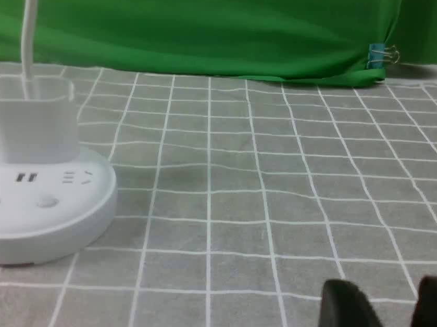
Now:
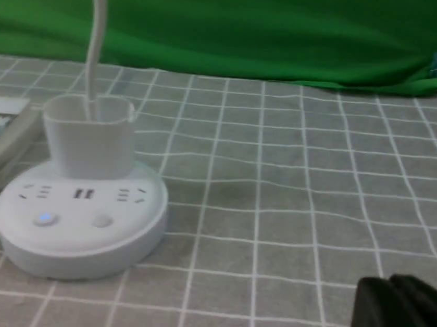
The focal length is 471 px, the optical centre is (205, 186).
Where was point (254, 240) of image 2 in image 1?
[207, 220]
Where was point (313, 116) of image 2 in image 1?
[259, 106]
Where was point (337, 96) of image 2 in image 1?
[281, 89]
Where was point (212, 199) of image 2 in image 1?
[162, 183]
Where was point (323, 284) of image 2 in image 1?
[277, 257]
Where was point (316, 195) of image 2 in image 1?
[267, 176]
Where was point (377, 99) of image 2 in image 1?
[319, 91]
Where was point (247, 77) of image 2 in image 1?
[193, 73]
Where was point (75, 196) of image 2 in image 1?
[17, 179]
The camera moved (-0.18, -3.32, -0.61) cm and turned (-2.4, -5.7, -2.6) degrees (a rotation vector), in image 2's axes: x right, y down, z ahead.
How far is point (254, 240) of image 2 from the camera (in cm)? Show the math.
Same point in image 1: (207, 220)
Lens distortion: small
Corrected for the turn = (207, 220) rotated by (2.4, 5.7, 2.6) degrees = (253, 201)
Shift in y = 201 − 240 = -39 px
Pixels from centre = 201 − 186 = 15 px
Depth = (focal length × move down − pixels from centre × move ahead) ÷ shift = (471 × (-3.32) − 15 × (-0.61)) ÷ (-39) = (-1563.72 − (-9.15)) ÷ (-39) = -1554.57 ÷ (-39) = 39.9 cm
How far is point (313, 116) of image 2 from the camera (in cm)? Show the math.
Same point in image 1: (259, 106)
Lens distortion: small
Corrected for the turn = (259, 106) rotated by (2.4, 5.7, 2.6) degrees = (312, 88)
Shift in y = 88 − 116 = -28 px
Pixels from centre = 88 − 186 = -98 px
Depth = (focal length × move down − pixels from centre × move ahead) ÷ shift = (471 × (-3.32) − (-98) × (-0.61)) ÷ (-28) = (-1563.72 − 59.78) ÷ (-28) = -1623.5 ÷ (-28) = 58.0 cm
